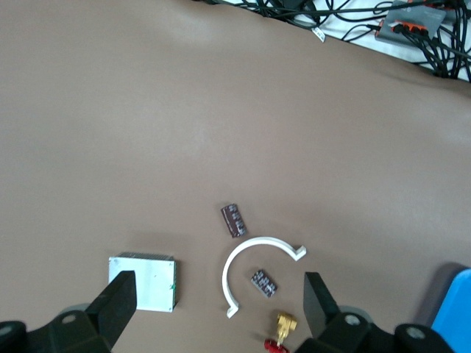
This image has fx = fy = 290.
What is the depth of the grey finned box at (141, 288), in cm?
55.4
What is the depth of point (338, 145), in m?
0.551
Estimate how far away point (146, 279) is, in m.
0.546
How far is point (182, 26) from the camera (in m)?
0.567
